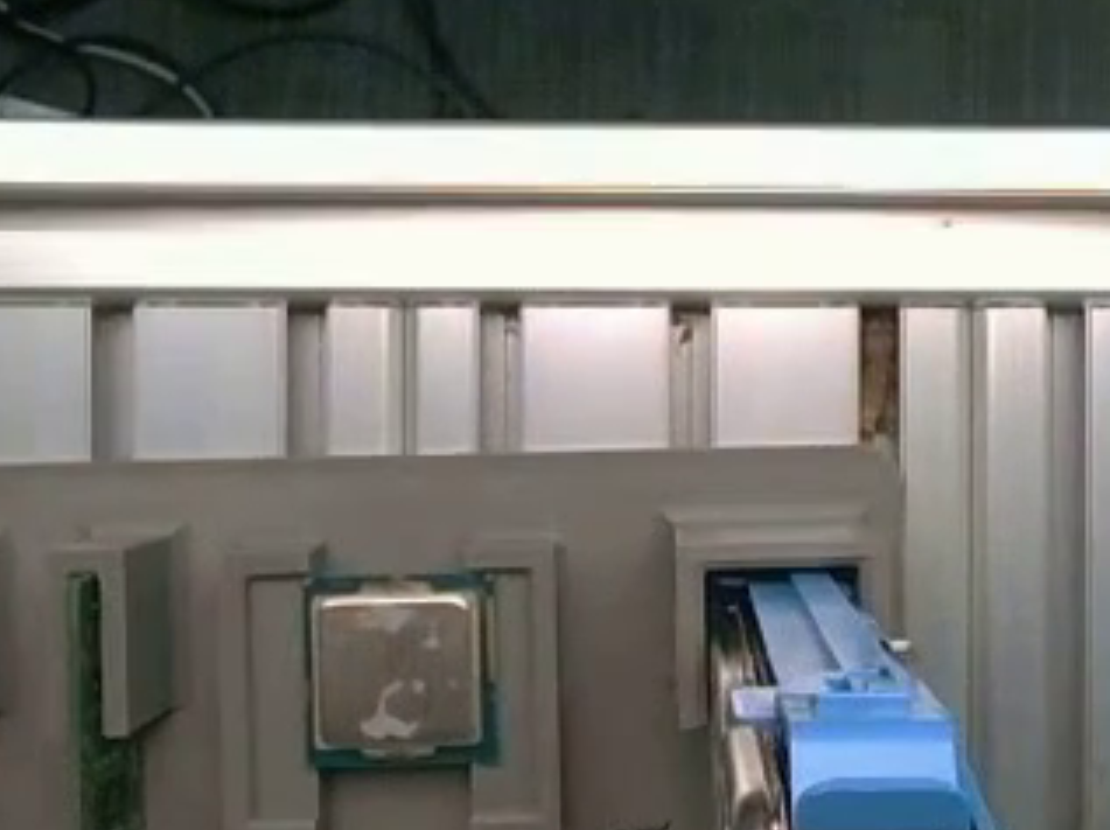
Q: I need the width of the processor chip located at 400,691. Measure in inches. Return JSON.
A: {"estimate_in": 1.3}
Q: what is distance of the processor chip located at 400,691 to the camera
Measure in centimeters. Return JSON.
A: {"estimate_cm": 26.4}
